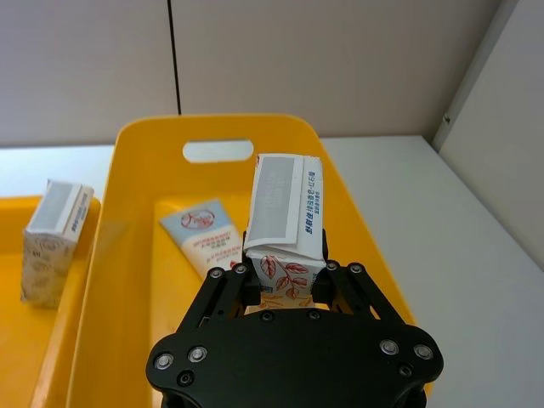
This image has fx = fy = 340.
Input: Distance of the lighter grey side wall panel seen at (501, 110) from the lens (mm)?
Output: The lighter grey side wall panel seen at (501, 110) sits about 427 millimetres away.
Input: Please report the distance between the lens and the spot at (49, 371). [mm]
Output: 192 millimetres.
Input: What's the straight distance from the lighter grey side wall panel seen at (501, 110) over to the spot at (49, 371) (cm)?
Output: Looks like 53.2 centimetres.
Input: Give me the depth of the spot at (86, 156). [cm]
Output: 43.7 centimetres.
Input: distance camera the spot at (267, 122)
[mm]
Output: Approximately 330 millimetres.
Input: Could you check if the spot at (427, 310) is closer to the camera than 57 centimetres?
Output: Yes
